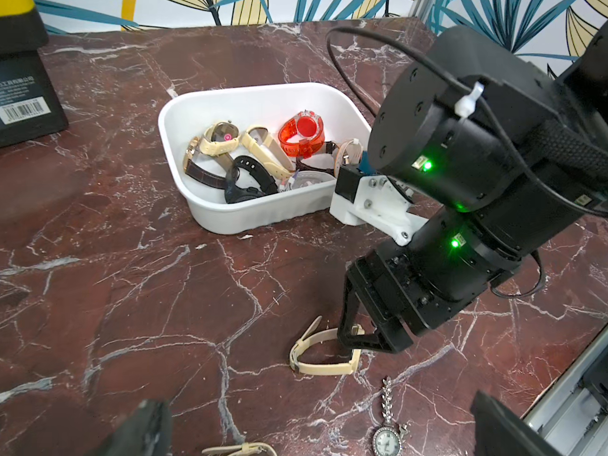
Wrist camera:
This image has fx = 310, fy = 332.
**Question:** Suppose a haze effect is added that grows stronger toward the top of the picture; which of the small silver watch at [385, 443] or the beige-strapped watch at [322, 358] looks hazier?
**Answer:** The beige-strapped watch

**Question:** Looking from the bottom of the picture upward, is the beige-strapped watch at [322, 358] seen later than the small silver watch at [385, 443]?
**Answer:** Yes

